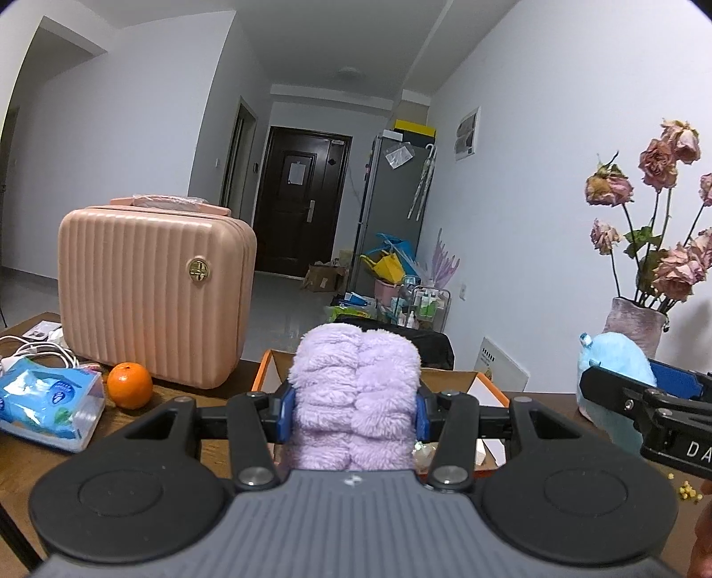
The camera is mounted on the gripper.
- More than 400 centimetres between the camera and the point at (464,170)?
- no
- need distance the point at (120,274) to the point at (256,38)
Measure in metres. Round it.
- ~3.38 metres
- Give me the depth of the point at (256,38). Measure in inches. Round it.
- About 97 inches.
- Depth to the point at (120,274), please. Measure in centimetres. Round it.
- That's 36 centimetres.
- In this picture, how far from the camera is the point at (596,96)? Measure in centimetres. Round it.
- That's 75 centimetres.
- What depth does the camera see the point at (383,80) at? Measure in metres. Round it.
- About 3.30 metres.
